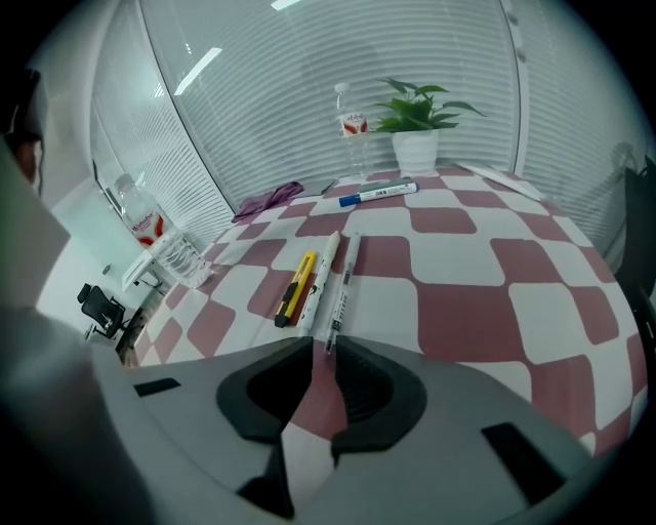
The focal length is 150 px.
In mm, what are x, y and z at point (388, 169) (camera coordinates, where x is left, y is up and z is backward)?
(-172, 249, -373)

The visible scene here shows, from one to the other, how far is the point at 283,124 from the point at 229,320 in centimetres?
53.3

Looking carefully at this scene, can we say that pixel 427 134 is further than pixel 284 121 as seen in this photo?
No

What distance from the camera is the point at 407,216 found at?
20.0cm

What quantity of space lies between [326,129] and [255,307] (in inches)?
18.97

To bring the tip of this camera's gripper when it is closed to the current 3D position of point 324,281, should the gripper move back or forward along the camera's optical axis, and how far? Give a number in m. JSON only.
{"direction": "forward", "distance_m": 0.047}

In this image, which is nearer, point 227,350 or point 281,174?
point 227,350

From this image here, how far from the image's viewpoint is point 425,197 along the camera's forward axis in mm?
223

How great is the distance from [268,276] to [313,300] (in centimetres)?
9.0

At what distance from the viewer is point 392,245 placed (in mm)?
170

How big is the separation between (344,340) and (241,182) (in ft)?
2.306

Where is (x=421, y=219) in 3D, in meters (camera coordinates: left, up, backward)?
(-0.129, 0.054, -0.187)

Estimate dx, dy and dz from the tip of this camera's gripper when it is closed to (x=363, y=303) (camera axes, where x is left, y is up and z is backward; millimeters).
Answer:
(-40, 15, -25)

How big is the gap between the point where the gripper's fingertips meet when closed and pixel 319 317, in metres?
0.028

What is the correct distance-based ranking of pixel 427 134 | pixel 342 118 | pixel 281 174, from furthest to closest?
pixel 281 174
pixel 342 118
pixel 427 134

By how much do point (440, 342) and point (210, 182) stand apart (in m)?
0.861

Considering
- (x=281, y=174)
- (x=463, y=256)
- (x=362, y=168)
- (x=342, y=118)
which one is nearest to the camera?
(x=463, y=256)

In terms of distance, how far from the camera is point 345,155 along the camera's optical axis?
0.409 meters

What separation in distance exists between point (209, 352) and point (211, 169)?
0.732 metres

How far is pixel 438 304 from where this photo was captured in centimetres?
10.7

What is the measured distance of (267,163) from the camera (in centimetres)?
48.3

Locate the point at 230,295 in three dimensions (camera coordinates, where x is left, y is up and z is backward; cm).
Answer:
(13.3, -5.0, -19.1)

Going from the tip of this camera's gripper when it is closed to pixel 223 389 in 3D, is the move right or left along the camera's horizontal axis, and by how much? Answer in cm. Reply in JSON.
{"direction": "left", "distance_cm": 3.3}

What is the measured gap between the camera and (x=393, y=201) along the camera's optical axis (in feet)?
0.792

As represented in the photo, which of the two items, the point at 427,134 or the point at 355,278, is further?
the point at 427,134

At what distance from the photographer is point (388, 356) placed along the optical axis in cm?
7.3

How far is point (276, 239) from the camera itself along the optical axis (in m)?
0.265
